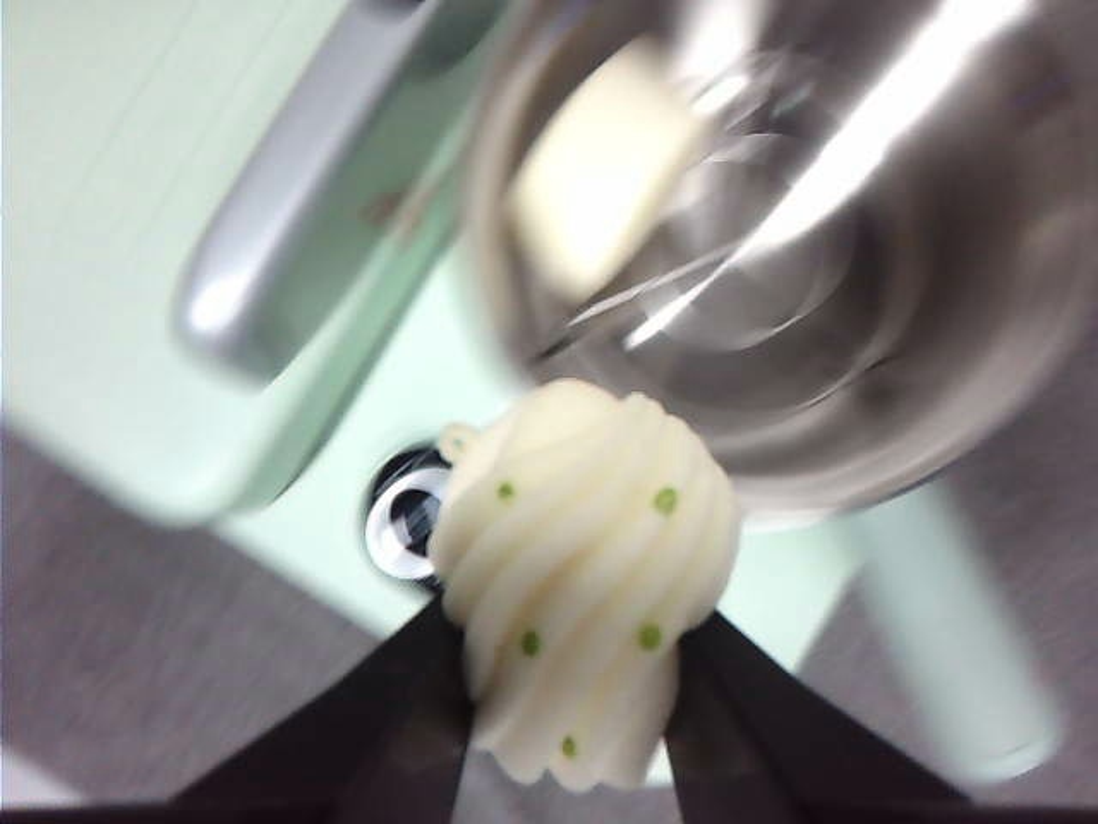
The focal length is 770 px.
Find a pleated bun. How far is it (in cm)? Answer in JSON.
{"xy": [580, 575], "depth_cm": 10.1}
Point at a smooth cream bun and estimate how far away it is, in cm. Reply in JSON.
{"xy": [603, 163], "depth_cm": 19.7}
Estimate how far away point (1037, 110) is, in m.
0.185
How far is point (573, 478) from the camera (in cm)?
10.5
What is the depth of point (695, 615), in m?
0.102
